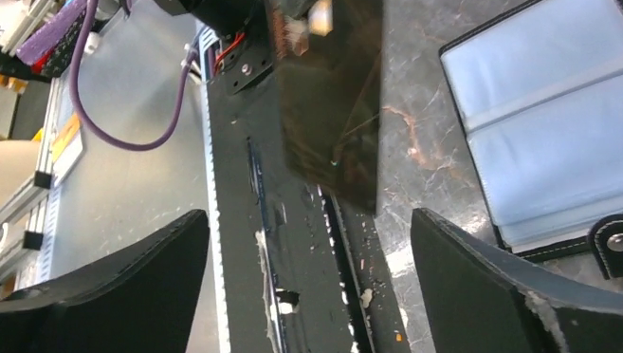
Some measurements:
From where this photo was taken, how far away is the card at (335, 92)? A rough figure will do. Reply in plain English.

From the lens, the card at (335, 92) is about 6 inches away.

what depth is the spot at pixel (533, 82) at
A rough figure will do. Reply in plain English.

The spot at pixel (533, 82) is at a depth of 9 inches.

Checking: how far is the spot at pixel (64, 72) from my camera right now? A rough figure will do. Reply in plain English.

The depth of the spot at pixel (64, 72) is 33 inches.

